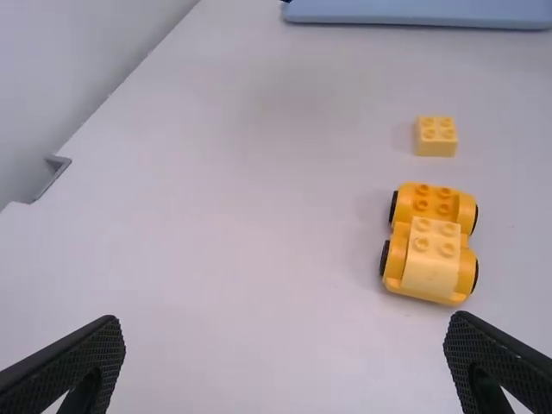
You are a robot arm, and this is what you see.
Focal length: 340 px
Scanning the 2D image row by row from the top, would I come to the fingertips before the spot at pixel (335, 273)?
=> no
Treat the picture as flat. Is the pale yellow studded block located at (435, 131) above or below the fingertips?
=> above
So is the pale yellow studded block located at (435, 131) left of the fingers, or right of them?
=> right
